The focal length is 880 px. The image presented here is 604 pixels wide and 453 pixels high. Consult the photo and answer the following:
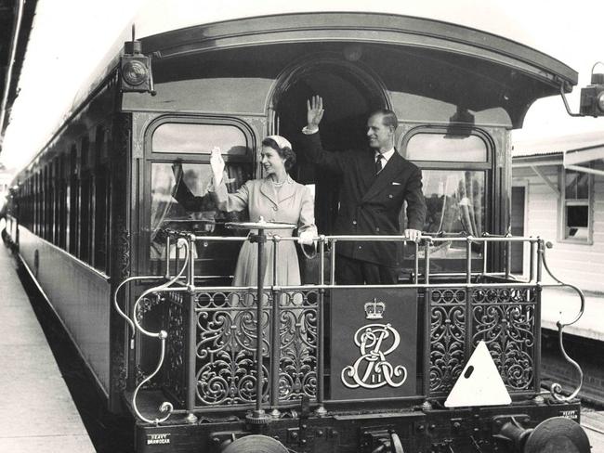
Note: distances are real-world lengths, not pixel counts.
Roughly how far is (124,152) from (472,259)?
106 inches

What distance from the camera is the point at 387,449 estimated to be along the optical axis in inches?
199

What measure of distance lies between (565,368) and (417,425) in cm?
603

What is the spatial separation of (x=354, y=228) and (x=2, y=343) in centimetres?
631

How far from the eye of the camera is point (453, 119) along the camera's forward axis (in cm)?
652

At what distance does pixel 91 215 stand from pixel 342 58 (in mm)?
2809

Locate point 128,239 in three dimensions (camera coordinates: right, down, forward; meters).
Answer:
(-1.14, 0.08, 5.80)

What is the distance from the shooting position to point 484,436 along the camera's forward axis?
5.40 meters

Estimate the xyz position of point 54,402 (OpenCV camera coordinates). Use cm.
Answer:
(-220, 156, 782)

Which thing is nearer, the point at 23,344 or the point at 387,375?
the point at 387,375

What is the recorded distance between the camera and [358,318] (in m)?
5.21

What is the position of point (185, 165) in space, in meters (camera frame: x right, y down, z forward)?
(-0.78, -0.41, 5.91)

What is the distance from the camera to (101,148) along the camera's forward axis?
6.76m

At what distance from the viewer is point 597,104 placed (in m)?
6.05

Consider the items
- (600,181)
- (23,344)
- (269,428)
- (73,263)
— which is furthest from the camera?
(600,181)

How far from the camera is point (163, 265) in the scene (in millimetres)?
5902

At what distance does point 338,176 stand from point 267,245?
0.91 meters

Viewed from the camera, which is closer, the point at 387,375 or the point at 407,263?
the point at 387,375

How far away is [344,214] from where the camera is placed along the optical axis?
611 centimetres

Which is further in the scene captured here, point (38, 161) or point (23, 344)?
point (38, 161)

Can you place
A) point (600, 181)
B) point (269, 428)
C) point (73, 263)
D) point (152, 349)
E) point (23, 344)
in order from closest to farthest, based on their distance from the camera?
point (269, 428) < point (152, 349) < point (73, 263) < point (23, 344) < point (600, 181)

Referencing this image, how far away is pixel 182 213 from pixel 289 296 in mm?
1162

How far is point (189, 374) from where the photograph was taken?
16.2 feet
